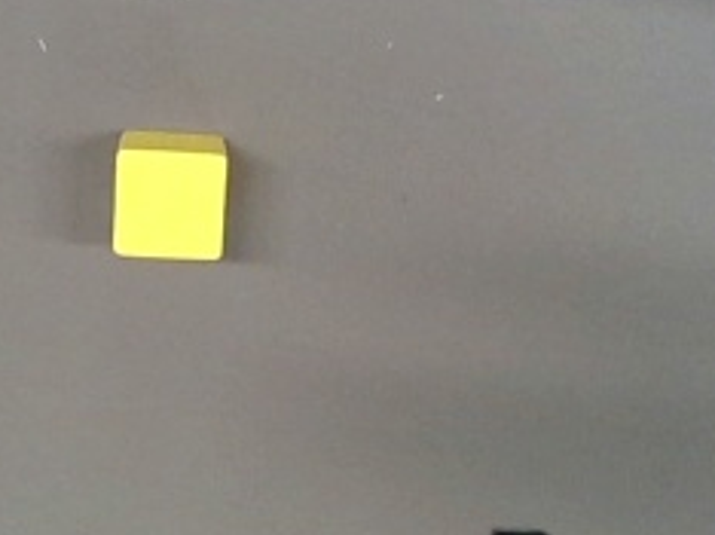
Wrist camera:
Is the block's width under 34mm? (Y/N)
N
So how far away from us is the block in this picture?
I'd estimate 536mm.
